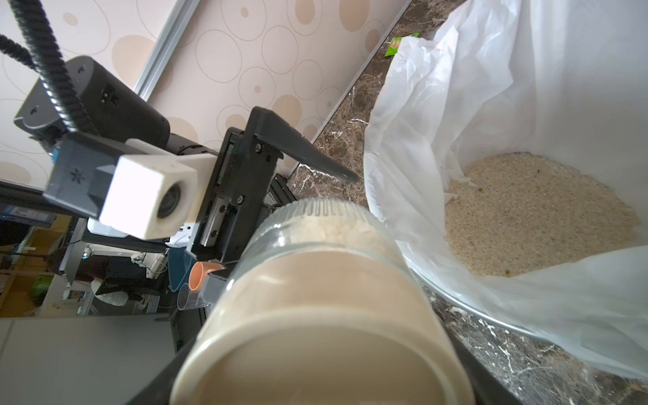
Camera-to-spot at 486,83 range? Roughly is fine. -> ~23 cm
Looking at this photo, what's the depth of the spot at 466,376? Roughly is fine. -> ~6 cm
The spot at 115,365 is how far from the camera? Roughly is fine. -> ~190 cm
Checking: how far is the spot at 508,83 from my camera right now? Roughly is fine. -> ~23 cm
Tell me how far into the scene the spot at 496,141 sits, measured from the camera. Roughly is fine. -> ~33 cm
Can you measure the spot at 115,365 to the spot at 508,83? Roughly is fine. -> ~291 cm
